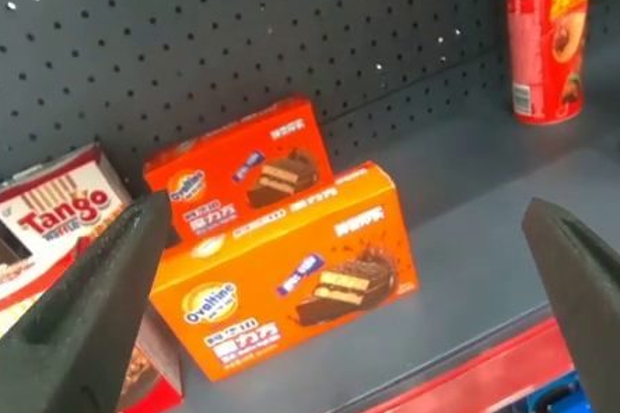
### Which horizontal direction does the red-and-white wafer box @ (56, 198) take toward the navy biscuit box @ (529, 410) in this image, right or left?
right

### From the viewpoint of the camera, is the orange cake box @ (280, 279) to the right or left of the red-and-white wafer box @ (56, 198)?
right

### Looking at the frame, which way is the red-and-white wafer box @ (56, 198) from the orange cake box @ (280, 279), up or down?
up

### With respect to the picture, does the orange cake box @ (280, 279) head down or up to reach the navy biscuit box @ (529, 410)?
down

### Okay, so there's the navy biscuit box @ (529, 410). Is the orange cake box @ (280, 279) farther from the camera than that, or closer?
closer

